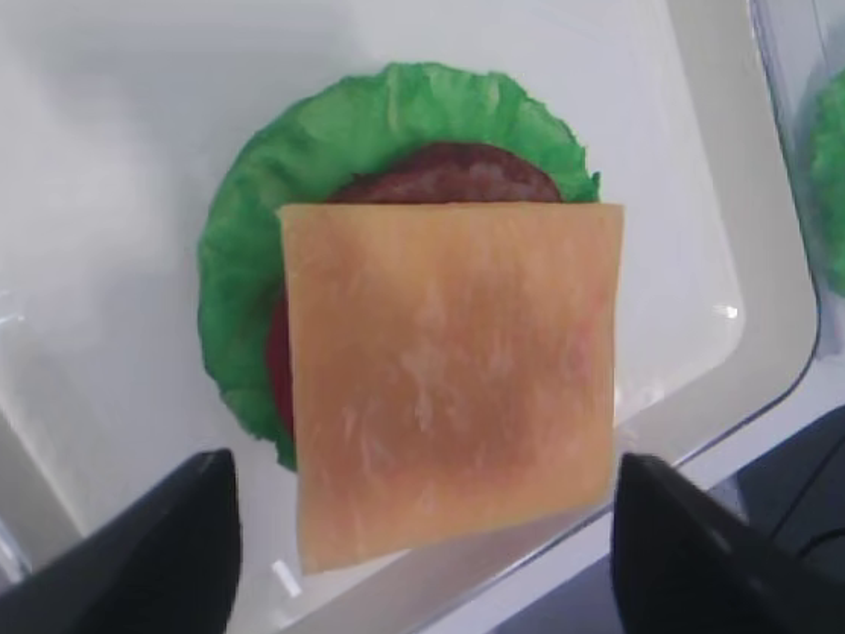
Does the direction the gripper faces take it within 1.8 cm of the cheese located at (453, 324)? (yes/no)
yes
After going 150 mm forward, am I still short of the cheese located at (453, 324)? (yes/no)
no
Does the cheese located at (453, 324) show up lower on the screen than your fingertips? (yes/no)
no
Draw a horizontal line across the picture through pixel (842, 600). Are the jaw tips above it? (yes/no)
yes
